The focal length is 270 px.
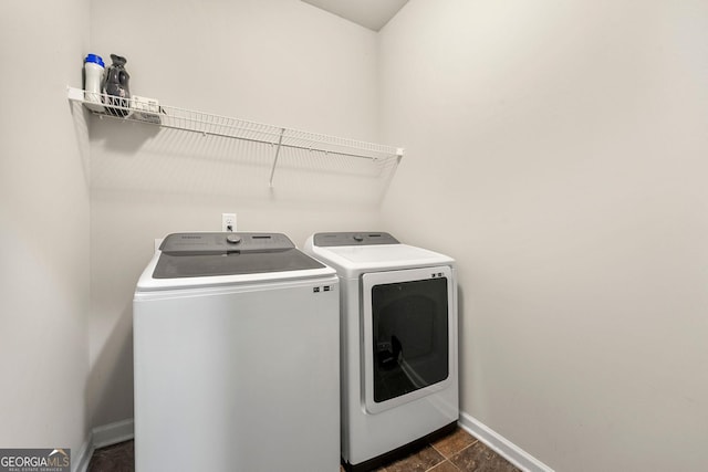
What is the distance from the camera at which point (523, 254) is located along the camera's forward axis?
123cm

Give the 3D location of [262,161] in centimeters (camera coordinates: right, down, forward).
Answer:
(-59, -48, 174)

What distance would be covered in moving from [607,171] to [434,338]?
1.00 m

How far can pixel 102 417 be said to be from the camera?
1.38 metres

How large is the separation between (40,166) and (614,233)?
6.35 feet

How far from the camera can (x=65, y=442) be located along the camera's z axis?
1.03 metres

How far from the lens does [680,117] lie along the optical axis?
2.70ft

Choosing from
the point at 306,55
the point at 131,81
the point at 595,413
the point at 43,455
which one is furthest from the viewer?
the point at 306,55

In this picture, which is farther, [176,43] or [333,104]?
[333,104]

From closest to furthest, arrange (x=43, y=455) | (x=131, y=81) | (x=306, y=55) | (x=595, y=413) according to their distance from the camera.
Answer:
1. (x=43, y=455)
2. (x=595, y=413)
3. (x=131, y=81)
4. (x=306, y=55)

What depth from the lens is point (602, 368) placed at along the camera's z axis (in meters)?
1.00

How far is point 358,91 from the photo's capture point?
2117mm

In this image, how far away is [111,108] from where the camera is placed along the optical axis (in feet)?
4.25

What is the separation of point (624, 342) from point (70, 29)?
7.93 ft

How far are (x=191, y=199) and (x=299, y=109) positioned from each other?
2.98ft

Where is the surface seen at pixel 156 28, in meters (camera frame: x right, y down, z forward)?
(-1.06, -1.11, 1.45)

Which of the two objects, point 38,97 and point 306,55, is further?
point 306,55

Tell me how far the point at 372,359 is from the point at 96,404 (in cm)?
142

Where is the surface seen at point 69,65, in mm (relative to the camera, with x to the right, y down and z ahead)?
(-1148, -686, 1094)

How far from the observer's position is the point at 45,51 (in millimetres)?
906

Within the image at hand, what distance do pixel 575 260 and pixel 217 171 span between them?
1833 millimetres

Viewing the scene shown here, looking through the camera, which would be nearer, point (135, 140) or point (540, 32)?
point (540, 32)

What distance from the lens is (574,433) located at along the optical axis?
1.07m
